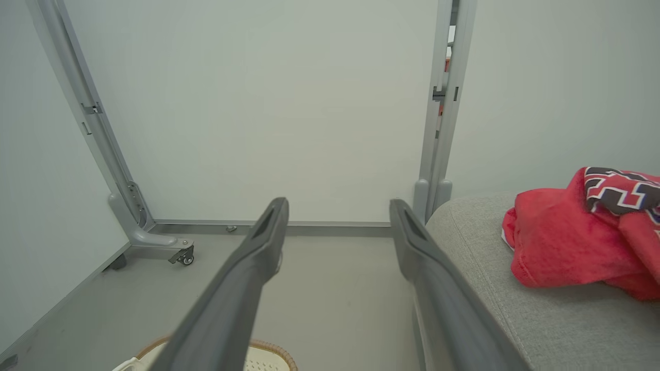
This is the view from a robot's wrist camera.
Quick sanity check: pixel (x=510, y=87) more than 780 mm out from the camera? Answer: No.
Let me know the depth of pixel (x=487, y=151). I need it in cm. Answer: ~66.6 cm.
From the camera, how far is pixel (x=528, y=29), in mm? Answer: ~534 mm.
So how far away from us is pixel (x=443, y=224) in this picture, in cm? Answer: ~42.6 cm.
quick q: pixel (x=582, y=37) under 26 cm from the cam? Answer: No.
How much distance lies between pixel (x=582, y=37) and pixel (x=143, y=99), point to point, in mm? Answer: ~1091 mm.
